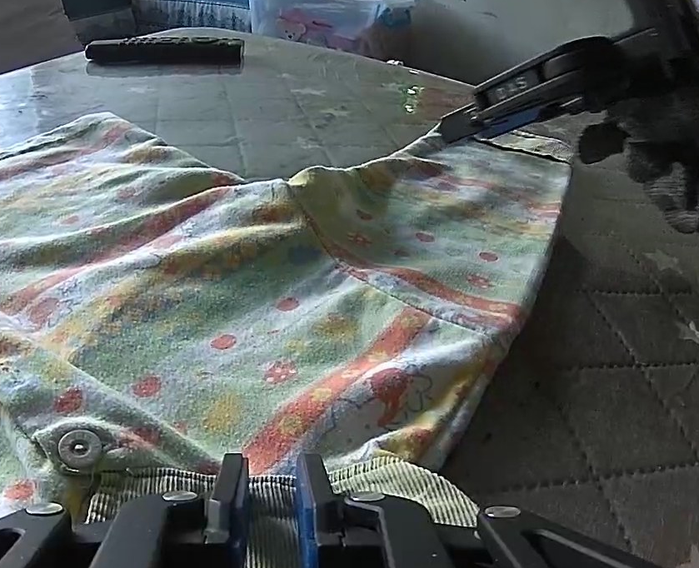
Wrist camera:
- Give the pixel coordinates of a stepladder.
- not visible
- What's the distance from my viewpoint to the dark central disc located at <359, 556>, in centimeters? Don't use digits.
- not in frame
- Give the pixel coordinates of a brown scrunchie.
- brown scrunchie not visible
